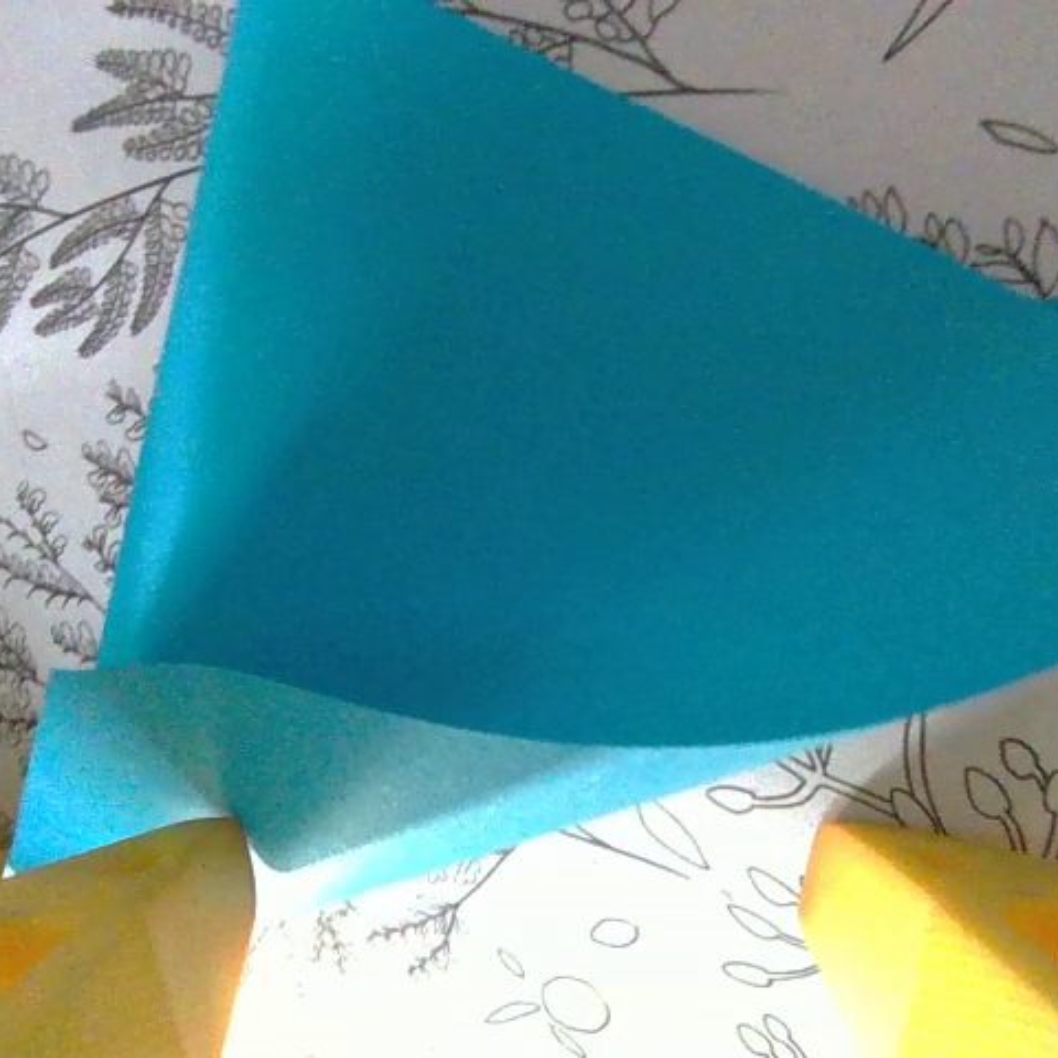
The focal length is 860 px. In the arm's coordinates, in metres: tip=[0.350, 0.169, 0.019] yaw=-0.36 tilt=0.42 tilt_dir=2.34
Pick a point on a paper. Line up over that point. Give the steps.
Paper: at (646, 490)
Going straight down, the gripper lands at: (555, 830)
Error right in the picture ≈ 0.011 m
Error up in the picture ≈ 0.041 m
Picture right, in the arm's axes = (cos(yaw), sin(yaw)) = (cos(-0.36), sin(-0.36)) = (0.936, -0.352)
Picture up, in the arm's axes = (-sin(yaw), cos(yaw)) = (0.352, 0.936)
Move = error right × picture right + error up × picture up = 0.011 × (0.936, -0.352) + 0.041 × (0.352, 0.936) = (0.025, 0.035) m
Goal = tip + move = (0.350, 0.169) + (0.025, 0.035) = (0.375, 0.204) m
Length of the move = √(0.025² + 0.035²) = 0.043 m
Lined up already (within 0.02 m)? 0.043 ≥ 0.02, so no
